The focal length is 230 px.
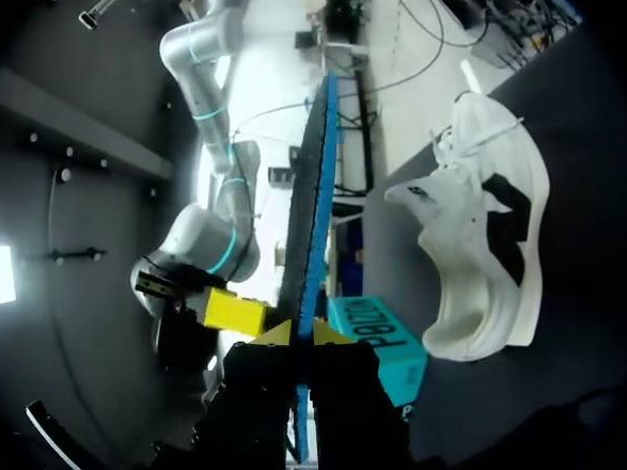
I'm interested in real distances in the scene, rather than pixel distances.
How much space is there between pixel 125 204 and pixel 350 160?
3167 millimetres

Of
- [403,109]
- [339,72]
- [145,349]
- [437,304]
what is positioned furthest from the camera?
[339,72]

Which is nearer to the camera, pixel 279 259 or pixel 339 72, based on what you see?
pixel 279 259

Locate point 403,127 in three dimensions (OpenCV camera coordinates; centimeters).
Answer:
(94.8, -111.6, 203.8)

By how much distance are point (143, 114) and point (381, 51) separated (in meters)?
3.356

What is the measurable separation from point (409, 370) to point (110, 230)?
2860 millimetres

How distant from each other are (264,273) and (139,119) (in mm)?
2900

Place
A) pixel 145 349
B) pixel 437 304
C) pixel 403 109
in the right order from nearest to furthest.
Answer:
pixel 437 304 < pixel 403 109 < pixel 145 349

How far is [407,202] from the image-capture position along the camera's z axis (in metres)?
0.162

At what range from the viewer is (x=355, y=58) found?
3045mm

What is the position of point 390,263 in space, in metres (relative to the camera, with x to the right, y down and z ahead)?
(0.218, 0.080, 0.610)

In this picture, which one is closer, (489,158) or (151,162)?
(489,158)

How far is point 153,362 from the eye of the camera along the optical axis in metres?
2.260

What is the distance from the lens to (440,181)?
174 millimetres

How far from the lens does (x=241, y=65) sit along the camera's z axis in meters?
3.119

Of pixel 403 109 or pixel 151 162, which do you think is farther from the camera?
pixel 151 162

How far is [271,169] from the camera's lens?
277.4cm

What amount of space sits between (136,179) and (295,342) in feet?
10.410

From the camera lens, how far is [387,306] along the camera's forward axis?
2.009 feet

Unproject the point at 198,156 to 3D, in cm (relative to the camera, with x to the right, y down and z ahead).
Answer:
(-174.0, -120.0, 296.2)

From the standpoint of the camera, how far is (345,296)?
9.033 ft

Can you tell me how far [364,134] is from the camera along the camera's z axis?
10.542 ft

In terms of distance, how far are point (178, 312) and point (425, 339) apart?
23.6 cm
